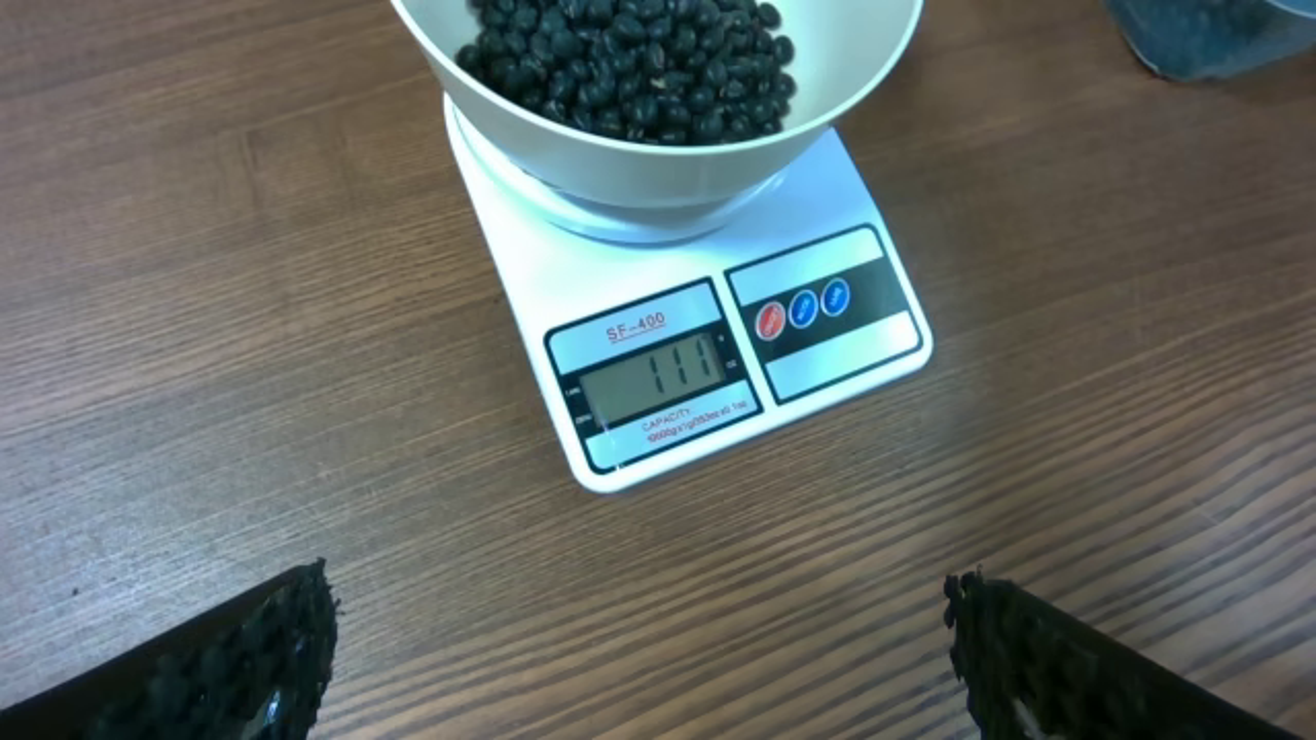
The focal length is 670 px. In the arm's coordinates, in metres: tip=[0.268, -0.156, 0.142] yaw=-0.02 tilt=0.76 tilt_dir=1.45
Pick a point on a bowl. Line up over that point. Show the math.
Bowl: at (852, 33)
Spot straight below the gripper: (616, 589)
Gap right in the picture ≈ 0.074 m
Gap up in the picture ≈ 0.188 m
Picture right, in the arm's axes = (cos(yaw), sin(yaw)) = (cos(-0.02), sin(-0.02)) = (1.000, -0.020)
Picture up, in the arm's axes = (-sin(yaw), cos(yaw)) = (0.020, 1.000)
Move = gap right * picture right + gap up * picture up = 0.074 * (1.000, -0.020) + 0.188 * (0.020, 1.000) = (0.078, 0.187) m
Target = tip + move = (0.268, -0.156) + (0.078, 0.187) = (0.346, 0.031) m
Length of the move = sqrt(0.078^2 + 0.187^2) = 0.203 m
Lined up before the move (within 0.02 m)? 0.203 >= 0.02, so no
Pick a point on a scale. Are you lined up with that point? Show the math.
Scale: at (720, 317)
Spot straight below the gripper: (616, 589)
Gap right in the picture ≈ 0.035 m
Gap up in the picture ≈ 0.099 m
Picture right, in the arm's axes = (cos(yaw), sin(yaw)) = (cos(-0.02), sin(-0.02)) = (1.000, -0.020)
Picture up, in the arm's axes = (-sin(yaw), cos(yaw)) = (0.020, 1.000)
Move = gap right * picture right + gap up * picture up = 0.035 * (1.000, -0.020) + 0.099 * (0.020, 1.000) = (0.037, 0.098) m
Target = tip + move = (0.268, -0.156) + (0.037, 0.098) = (0.305, -0.058) m
Length of the move = sqrt(0.037^2 + 0.098^2) = 0.105 m
Lined up (within 0.02 m)? 0.105 >= 0.02, so no
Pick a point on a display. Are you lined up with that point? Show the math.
Display: at (632, 387)
Spot straight below the gripper: (616, 589)
Gap right in the picture ≈ 0.003 m
Gap up in the picture ≈ 0.071 m
Picture right, in the arm's axes = (cos(yaw), sin(yaw)) = (cos(-0.02), sin(-0.02)) = (1.000, -0.020)
Picture up, in the arm's axes = (-sin(yaw), cos(yaw)) = (0.020, 1.000)
Move = gap right * picture right + gap up * picture up = 0.003 * (1.000, -0.020) + 0.071 * (0.020, 1.000) = (0.004, 0.071) m
Target = tip + move = (0.268, -0.156) + (0.004, 0.071) = (0.272, -0.085) m
Length of the move = sqrt(0.004^2 + 0.071^2) = 0.071 m
Lined up (within 0.02 m)? 0.071 >= 0.02, so no
